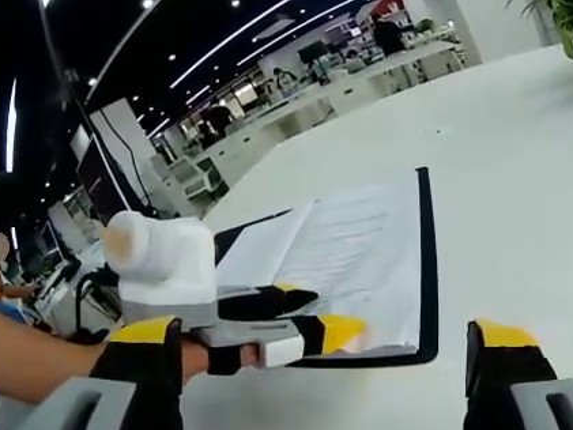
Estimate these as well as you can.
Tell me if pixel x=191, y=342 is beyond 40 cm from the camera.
No
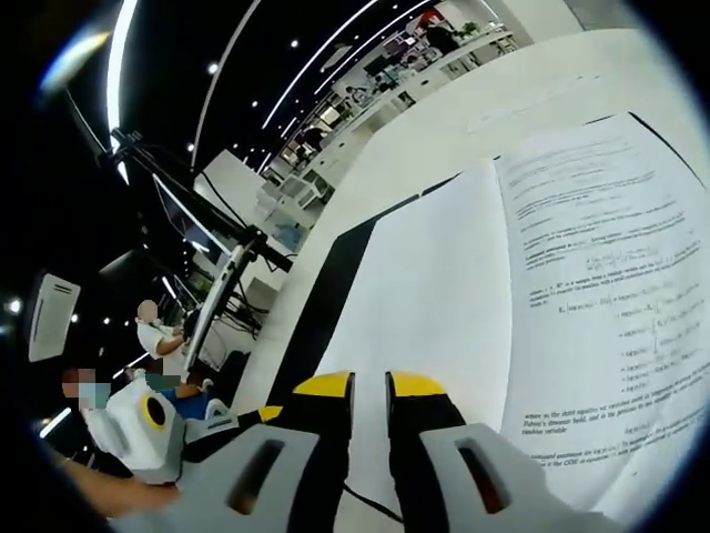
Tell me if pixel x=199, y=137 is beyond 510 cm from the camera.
No
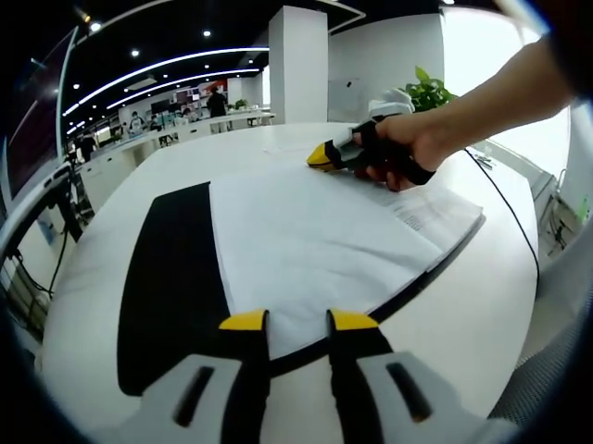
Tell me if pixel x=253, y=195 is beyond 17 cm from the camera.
Yes
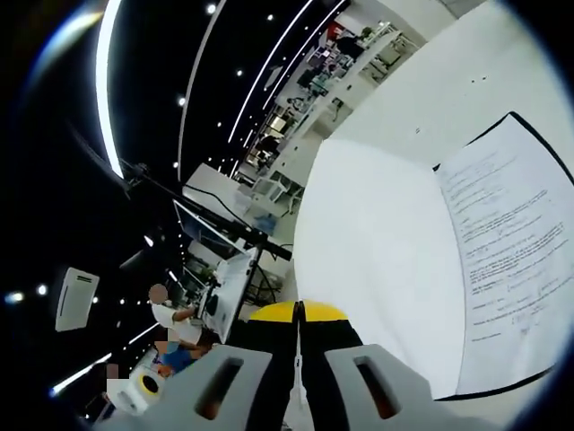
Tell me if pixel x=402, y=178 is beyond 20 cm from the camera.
Yes
